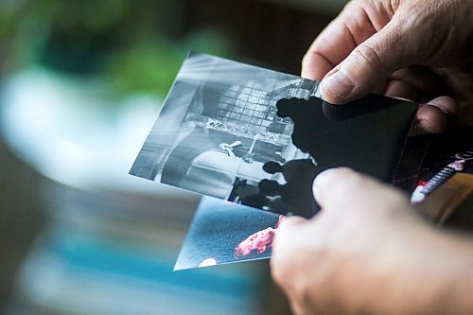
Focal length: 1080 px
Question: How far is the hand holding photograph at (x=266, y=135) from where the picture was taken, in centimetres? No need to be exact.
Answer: 58 centimetres.

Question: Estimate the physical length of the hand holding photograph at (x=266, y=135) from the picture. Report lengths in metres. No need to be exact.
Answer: 0.14 metres.

